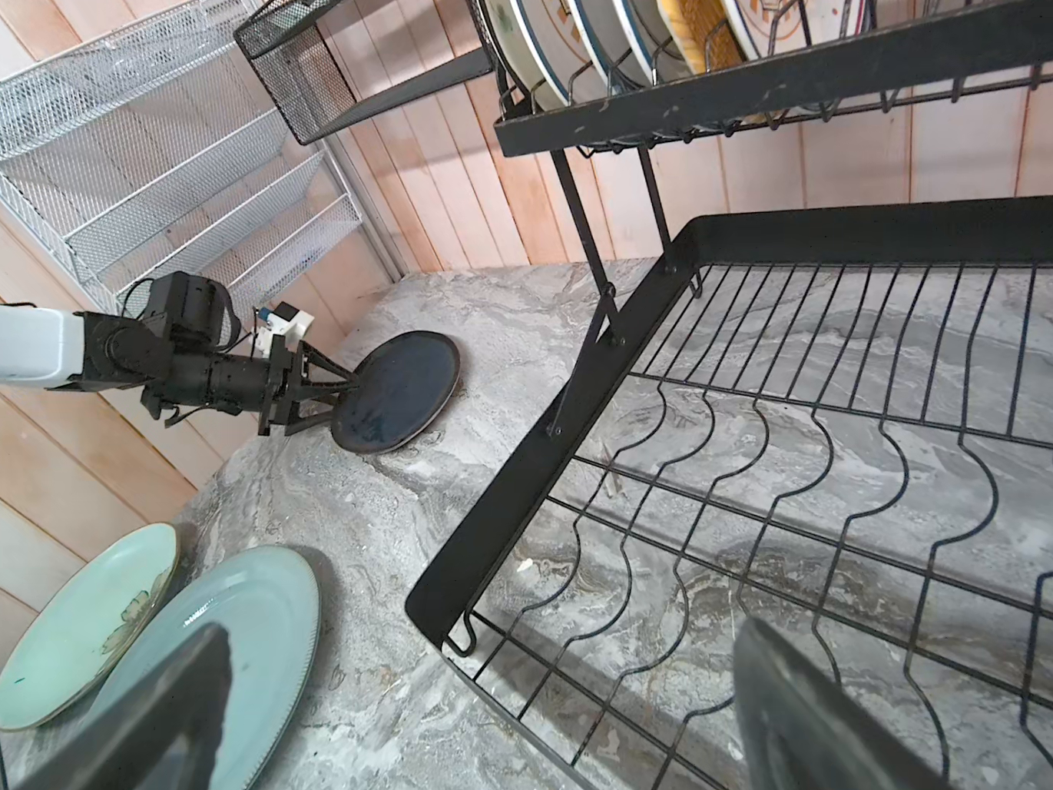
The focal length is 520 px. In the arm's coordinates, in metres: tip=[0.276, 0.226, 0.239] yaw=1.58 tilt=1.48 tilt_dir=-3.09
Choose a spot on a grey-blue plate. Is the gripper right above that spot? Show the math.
Grey-blue plate: pixel (271, 622)
Spot straight below the gripper: below the image
Error right in the image ≈ -0.287 m
Error up in the image ≈ 0.199 m
Image right, in the arm's axes = (cos(yaw), sin(yaw)) = (cos(1.58), sin(1.58)) = (-0.009, 1.000)
Image up, in the arm's axes = (-sin(yaw), cos(yaw)) = (-1.000, -0.009)
Move = error right × image right + error up × image up = -0.287 × (-0.009, 1.000) + 0.199 × (-1.000, -0.009) = (-0.196, -0.289) m
New position = tip + move = (0.276, 0.226) + (-0.196, -0.289) = (0.080, -0.063) m
Distance to move = √((-0.196)² + (-0.289)²) = 0.349 m
Lined up (within 0.02 m)? 0.349 ≥ 0.02, so no
